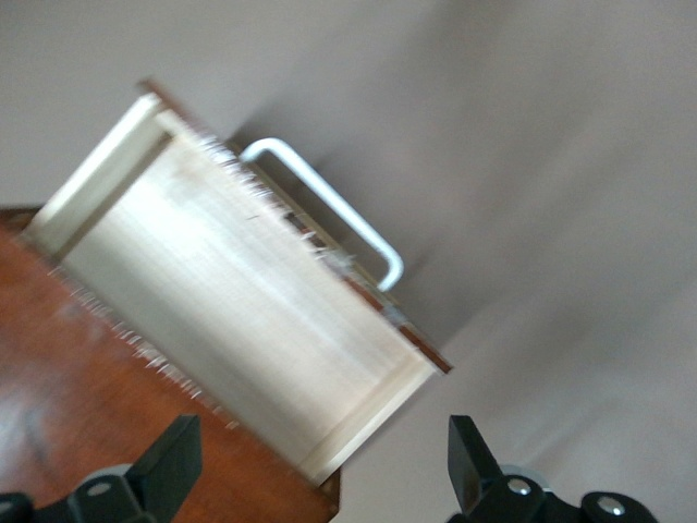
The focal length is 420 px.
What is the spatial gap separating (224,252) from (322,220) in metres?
0.144

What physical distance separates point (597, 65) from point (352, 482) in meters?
0.593

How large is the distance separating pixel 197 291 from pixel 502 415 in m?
0.414

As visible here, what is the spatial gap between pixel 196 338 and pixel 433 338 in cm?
28.5

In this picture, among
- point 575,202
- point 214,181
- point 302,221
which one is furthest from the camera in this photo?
point 575,202

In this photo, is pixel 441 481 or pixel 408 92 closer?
pixel 408 92

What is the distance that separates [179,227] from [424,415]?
379 millimetres

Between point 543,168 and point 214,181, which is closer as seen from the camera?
point 214,181

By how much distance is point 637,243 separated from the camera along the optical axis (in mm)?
513

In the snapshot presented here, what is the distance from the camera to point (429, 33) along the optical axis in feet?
1.531

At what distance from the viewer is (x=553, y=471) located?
0.566m

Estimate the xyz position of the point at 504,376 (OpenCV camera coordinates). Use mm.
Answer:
(197, 142, 542)

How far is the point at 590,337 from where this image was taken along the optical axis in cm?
53.3

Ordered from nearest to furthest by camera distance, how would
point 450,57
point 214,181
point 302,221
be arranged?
1. point 302,221
2. point 214,181
3. point 450,57

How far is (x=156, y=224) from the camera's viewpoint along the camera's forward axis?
0.385m

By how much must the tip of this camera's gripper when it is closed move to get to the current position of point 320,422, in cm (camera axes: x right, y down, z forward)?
(-2.0, 9.2, 25.2)

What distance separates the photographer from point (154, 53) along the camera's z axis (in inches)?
18.43

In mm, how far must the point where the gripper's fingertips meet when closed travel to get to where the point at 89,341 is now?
232

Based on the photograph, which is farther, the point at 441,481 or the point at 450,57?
the point at 441,481

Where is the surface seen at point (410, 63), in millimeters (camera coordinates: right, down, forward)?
(65, -228, 472)

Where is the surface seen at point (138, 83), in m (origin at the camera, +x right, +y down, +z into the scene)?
(-0.241, -0.207, 0.473)

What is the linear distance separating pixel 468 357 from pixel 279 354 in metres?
0.257

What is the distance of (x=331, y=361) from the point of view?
411 mm

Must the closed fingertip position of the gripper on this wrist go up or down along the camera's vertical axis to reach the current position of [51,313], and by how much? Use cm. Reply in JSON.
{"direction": "up", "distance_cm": 2.8}

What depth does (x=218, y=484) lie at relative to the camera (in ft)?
1.082

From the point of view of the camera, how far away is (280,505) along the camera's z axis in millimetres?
335

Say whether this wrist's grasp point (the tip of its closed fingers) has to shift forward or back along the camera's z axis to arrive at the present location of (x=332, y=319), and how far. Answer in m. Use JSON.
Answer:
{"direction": "forward", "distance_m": 0.241}
